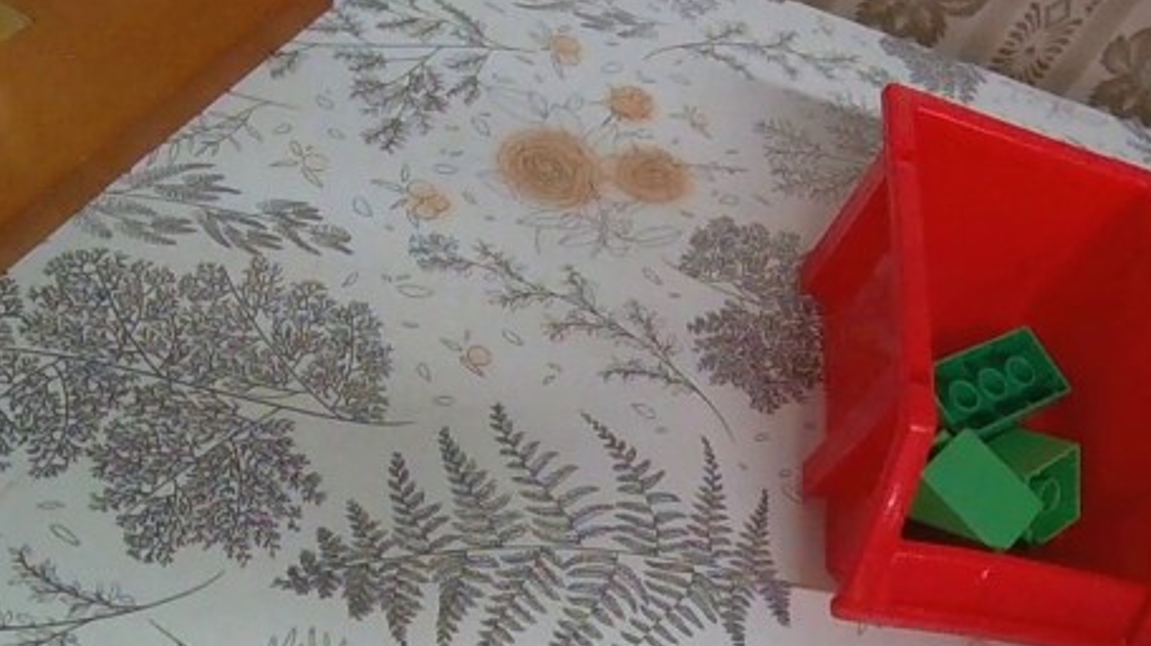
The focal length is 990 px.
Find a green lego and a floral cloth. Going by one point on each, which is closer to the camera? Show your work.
Green lego: at (1043, 460), depth ≈ 34.8 cm
Floral cloth: at (347, 493), depth ≈ 29.7 cm
Compare the depths: 29.7 < 34.8
Closer: floral cloth
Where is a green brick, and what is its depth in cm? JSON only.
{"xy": [970, 493], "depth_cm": 32.9}
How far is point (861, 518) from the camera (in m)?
0.31
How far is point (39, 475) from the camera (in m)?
0.27
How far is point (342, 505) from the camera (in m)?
0.29
